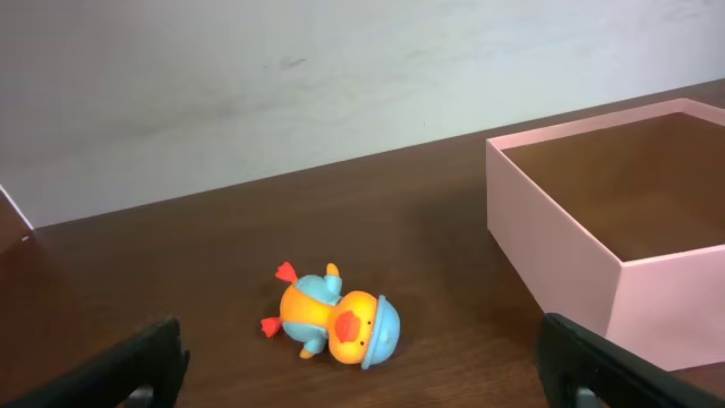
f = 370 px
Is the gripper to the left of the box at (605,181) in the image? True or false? True
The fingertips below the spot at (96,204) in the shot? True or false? True
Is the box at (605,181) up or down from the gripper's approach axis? Down
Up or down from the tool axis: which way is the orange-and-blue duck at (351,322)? Down
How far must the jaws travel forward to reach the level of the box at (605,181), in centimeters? 26.6 cm
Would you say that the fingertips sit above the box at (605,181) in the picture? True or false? False
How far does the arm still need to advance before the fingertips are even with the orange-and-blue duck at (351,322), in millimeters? 133 mm
